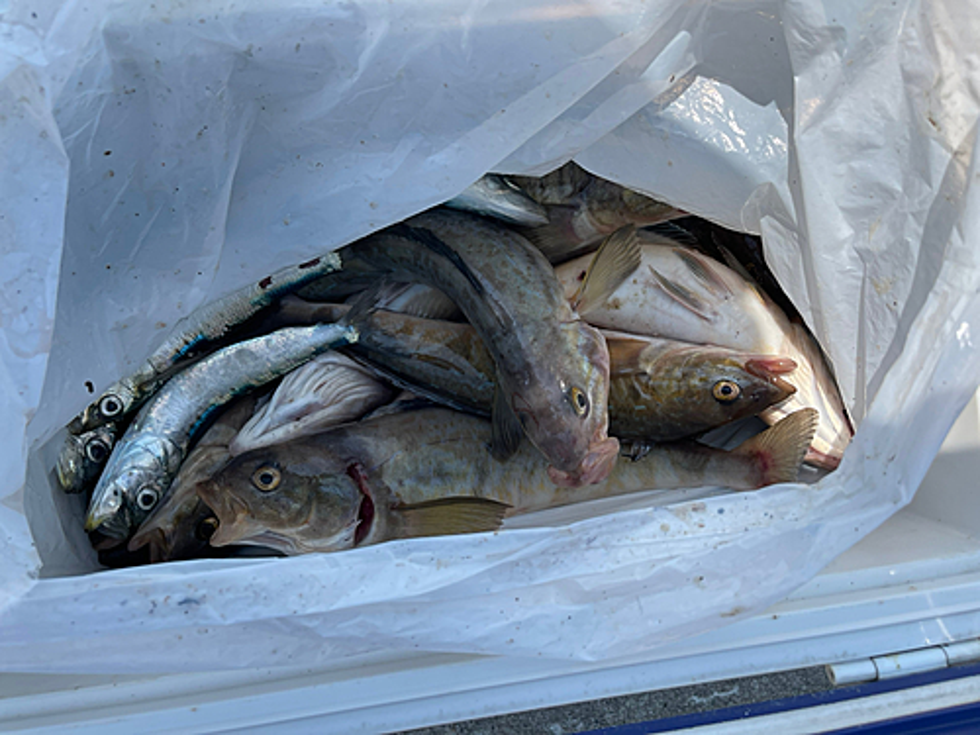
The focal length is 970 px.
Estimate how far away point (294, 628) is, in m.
0.424
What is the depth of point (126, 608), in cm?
41.5
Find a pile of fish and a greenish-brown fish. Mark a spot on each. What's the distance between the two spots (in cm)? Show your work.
Pile of fish: at (455, 381), depth ≈ 54.2 cm
Greenish-brown fish: at (445, 479), depth ≈ 53.3 cm
Offset across the image ≈ 5.4 cm
Depth offset = 54.2 − 53.3 = 0.9 cm
Distance = √(offset across the image² + depth offset²) = √(5.4² + 0.9²) = 5.5 cm
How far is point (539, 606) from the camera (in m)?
0.432
